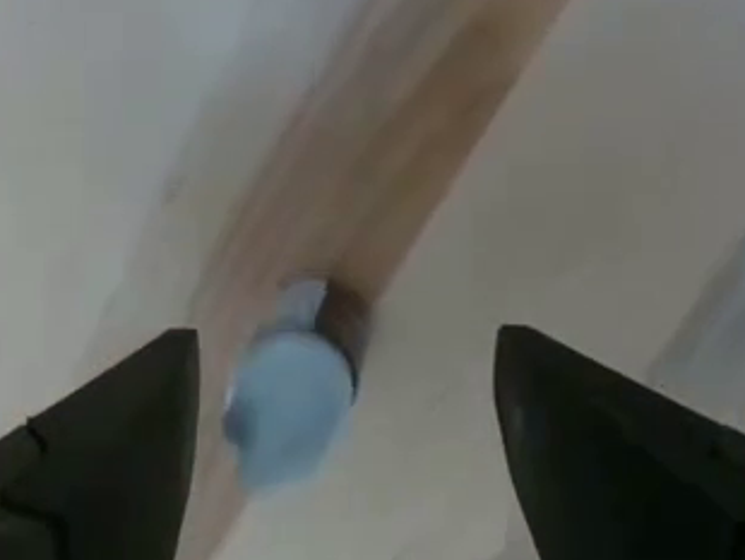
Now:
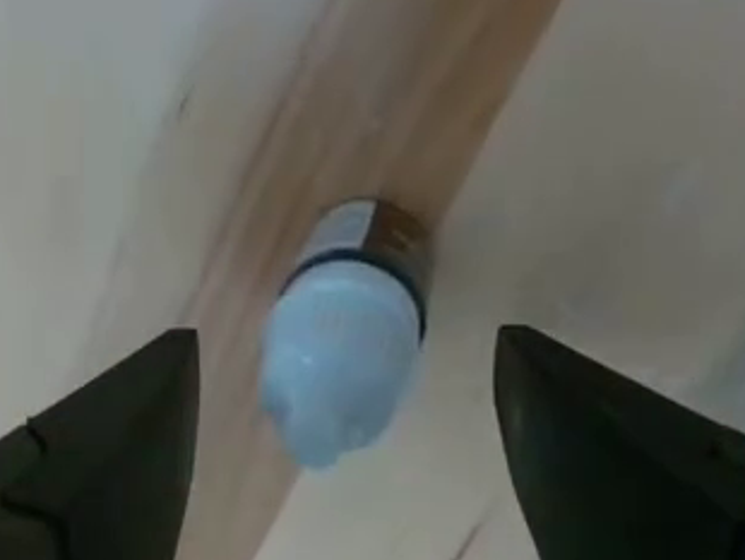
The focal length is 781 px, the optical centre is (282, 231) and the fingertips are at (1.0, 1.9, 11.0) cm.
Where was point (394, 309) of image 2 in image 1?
[334, 372]
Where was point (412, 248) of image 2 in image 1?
[355, 322]
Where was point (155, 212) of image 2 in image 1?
[144, 269]
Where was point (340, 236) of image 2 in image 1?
[296, 308]
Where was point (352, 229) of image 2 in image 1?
[306, 303]
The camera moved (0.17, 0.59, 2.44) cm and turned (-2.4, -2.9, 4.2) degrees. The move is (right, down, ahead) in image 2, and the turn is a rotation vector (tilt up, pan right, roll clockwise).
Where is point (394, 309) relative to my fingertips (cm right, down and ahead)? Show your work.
Match in image 1: (334, 372)
Lens distortion: small
Corrected for the turn = (334, 372) rotated by (2.4, 2.9, -4.2) degrees = (382, 333)
Shift in y = 333 − 309 = 24 px
Pixels from centre = 333 − 231 = 102 px
Depth = (focal length × move down − pixels from centre × move ahead) / shift = (781 × 0.59 − 102 × 2.44) / 24 = (460.79 − 248.88) / 24 = 211.91 / 24 = 8.8 cm
Right of the camera = (x − centre x) × depth / focal length = (394 − 282) × 8.8 / 781 = 1.3 cm
Down from the camera = (y − centre y) × depth / focal length = (309 − 231) × 8.8 / 781 = 0.9 cm
Offset = (right, down, depth) − fingertips = (1.3, 0.9, 8.8) − (1.0, 1.9, 11.0) = (0.3, -1.0, -2.2) cm
Between the fingers? maybe
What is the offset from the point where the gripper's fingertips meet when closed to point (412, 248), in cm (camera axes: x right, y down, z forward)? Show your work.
Match in image 1: (355, 322)
Lens distortion: small
Corrected for the turn = (355, 322) rotated by (2.4, 2.9, -4.2) degrees = (400, 282)
Shift in y = 282 − 248 = 34 px
Pixels from centre = 282 − 231 = 51 px
Depth = (focal length × move down − pixels from centre × move ahead) / shift = (781 × 0.59 − 51 × 2.44) / 34 = (460.79 − 124.44) / 34 = 336.35 / 34 = 9.9 cm
Right of the camera = (x − centre x) × depth / focal length = (412 − 282) × 9.9 / 781 = 1.6 cm
Down from the camera = (y − centre y) × depth / focal length = (248 − 231) × 9.9 / 781 = 0.2 cm
Offset = (right, down, depth) − fingertips = (1.6, 0.2, 9.9) − (1.0, 1.9, 11.0) = (0.6, -1.7, -1.1) cm
Between the fingers? no
